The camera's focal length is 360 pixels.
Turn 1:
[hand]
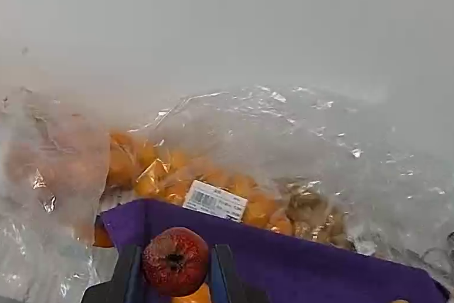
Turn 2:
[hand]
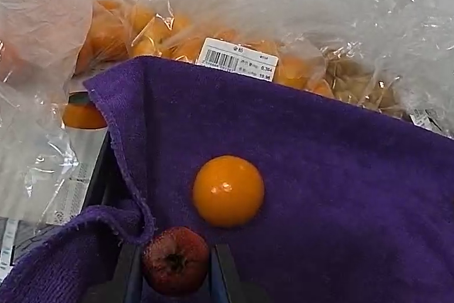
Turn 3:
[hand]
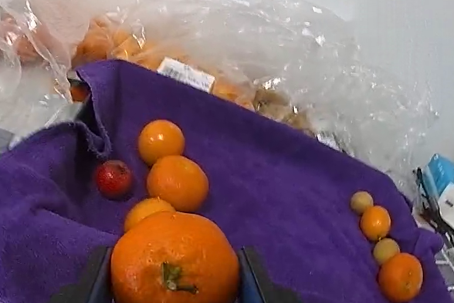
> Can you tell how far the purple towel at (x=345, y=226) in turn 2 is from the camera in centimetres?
19.0 cm
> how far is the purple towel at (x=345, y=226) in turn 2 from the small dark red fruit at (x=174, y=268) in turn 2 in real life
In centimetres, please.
13.0 cm
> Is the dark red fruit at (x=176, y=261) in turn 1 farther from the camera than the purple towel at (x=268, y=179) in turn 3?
nope
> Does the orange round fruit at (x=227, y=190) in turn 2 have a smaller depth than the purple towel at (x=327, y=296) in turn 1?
yep
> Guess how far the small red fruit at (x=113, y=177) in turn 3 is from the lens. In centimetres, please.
21.4 cm
